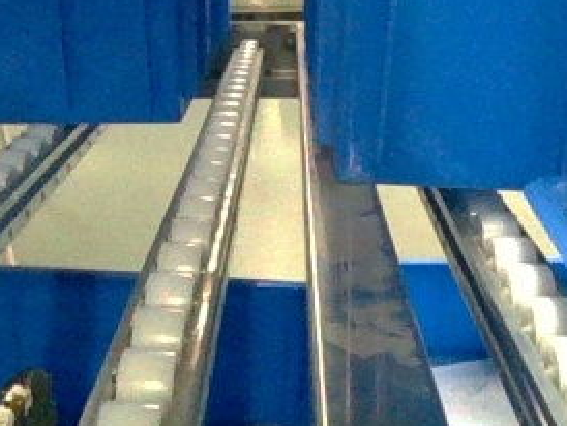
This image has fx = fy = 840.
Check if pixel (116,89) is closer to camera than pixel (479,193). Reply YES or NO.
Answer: NO
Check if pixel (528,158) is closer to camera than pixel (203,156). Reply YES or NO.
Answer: YES
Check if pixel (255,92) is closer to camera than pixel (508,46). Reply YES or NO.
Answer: NO
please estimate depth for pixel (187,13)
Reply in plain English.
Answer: The depth is 69.1cm.
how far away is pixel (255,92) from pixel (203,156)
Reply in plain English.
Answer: It's about 24.9cm.
